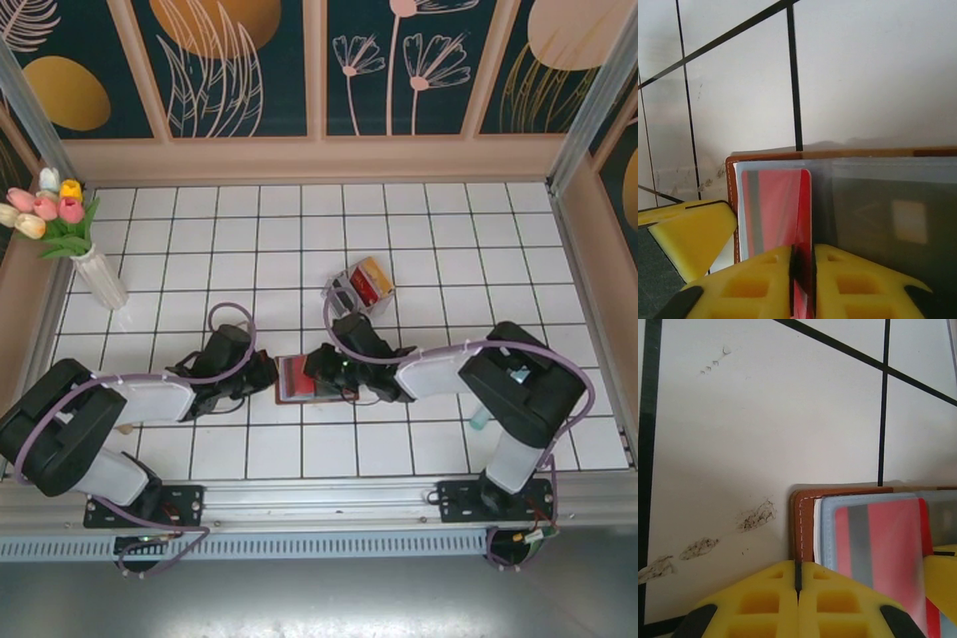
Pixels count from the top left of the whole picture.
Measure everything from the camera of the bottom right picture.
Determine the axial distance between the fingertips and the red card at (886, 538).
2.1 cm

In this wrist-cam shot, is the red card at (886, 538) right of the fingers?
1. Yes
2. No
1.

